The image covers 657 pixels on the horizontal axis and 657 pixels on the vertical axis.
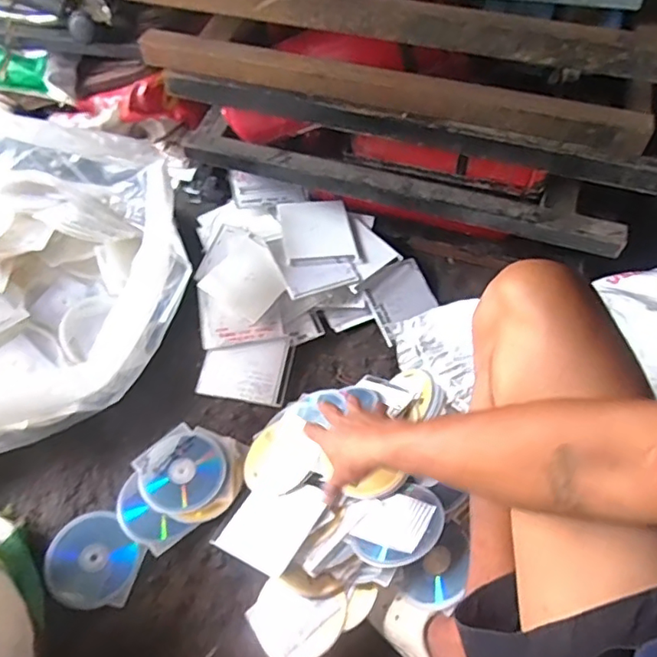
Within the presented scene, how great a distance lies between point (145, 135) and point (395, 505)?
0.785 m

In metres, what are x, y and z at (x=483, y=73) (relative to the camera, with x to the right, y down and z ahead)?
(0.210, -0.345, 0.745)

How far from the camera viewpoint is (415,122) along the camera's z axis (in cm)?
74.6

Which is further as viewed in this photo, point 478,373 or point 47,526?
point 47,526

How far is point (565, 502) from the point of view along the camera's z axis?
15.87 inches

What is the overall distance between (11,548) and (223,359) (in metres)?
0.376

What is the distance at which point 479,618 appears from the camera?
0.555m

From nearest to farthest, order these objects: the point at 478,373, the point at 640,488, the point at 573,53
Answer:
the point at 640,488 → the point at 478,373 → the point at 573,53

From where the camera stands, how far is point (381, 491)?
70.7 cm

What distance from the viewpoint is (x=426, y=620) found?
625 mm

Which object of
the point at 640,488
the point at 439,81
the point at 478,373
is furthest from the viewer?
the point at 439,81

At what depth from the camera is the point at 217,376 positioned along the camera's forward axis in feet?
2.881

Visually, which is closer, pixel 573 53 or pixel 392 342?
pixel 573 53

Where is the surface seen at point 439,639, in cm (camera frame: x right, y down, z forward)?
(12.2, 34.1, 60.3)

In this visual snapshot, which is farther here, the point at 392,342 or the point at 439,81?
the point at 392,342

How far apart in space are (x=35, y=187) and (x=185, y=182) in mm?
246

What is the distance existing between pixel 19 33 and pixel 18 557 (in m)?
0.818

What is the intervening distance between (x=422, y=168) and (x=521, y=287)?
458mm

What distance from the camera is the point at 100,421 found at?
0.836 m

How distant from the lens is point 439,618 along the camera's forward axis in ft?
2.032

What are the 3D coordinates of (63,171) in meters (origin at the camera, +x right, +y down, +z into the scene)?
(-0.432, -0.255, 0.896)

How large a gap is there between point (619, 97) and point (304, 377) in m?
0.600

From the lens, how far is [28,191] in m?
0.899
